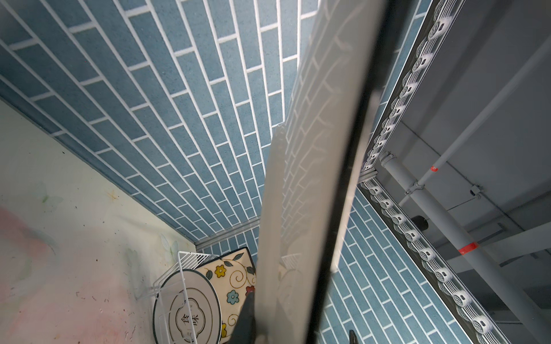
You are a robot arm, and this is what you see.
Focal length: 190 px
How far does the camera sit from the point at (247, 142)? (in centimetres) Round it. ~56 cm
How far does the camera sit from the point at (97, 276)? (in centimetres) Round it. ~34 cm
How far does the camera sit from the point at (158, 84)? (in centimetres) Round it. ~37 cm
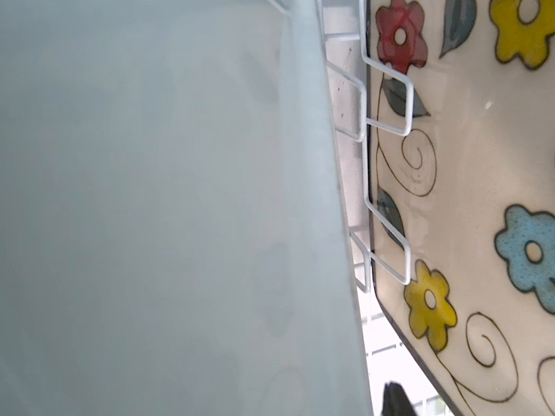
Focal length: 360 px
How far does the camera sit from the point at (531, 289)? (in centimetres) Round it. ~12 cm
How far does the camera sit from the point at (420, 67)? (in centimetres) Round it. ~17 cm
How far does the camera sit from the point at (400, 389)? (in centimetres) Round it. ~9 cm
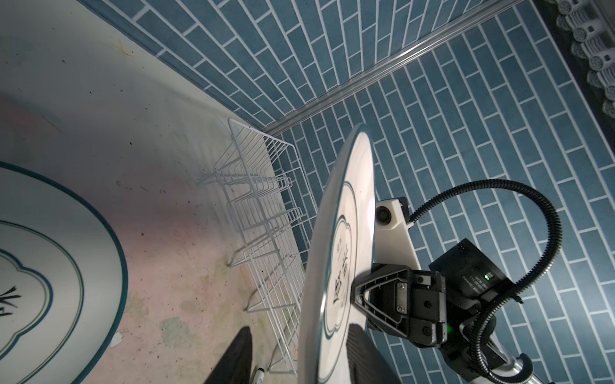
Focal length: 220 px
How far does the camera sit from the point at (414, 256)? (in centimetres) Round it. ~23 cm
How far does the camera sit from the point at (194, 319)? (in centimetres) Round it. ~29 cm
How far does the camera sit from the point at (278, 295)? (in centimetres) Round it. ~50 cm
